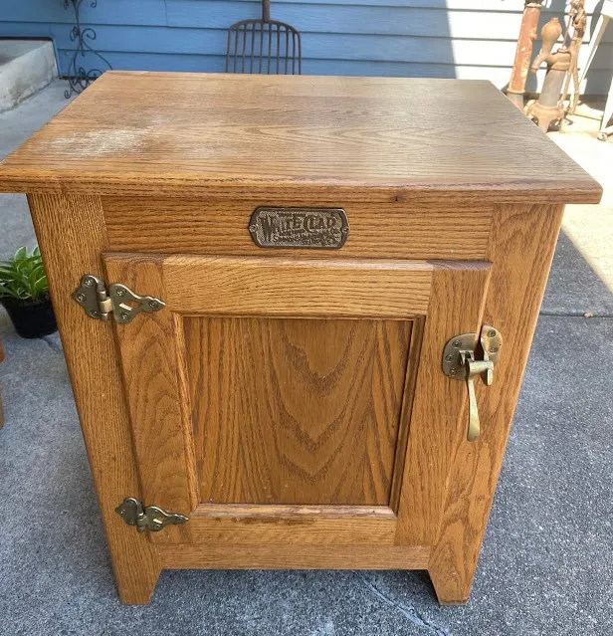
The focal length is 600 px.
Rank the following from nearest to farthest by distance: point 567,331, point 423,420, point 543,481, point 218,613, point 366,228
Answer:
1. point 366,228
2. point 423,420
3. point 218,613
4. point 543,481
5. point 567,331

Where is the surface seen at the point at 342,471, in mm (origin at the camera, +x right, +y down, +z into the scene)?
(68, 286, 1129)

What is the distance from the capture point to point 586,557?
55.7 inches

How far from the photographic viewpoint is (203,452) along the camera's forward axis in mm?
1102

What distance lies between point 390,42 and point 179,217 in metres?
3.65

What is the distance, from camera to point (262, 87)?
4.39 feet

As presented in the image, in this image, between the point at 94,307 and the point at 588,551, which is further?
the point at 588,551

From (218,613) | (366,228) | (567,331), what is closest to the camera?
(366,228)

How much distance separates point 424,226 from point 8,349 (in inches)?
67.6

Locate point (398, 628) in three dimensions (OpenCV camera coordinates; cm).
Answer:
(19, 65, 126)

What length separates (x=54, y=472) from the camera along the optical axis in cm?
162

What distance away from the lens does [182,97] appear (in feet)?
4.02

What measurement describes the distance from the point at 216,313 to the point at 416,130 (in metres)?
0.48

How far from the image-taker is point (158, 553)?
1.20 m

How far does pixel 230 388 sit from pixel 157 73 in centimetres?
83

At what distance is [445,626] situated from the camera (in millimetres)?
1262

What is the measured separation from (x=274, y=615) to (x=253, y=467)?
0.39 metres

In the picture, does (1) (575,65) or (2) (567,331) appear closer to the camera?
(2) (567,331)

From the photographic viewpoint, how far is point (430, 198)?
831 mm

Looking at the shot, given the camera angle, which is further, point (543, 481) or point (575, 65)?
point (575, 65)

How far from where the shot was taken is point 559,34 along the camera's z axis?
358 centimetres

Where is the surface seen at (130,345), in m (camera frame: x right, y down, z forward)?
(-0.28, 0.04, 0.97)

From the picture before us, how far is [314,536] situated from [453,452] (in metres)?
0.32
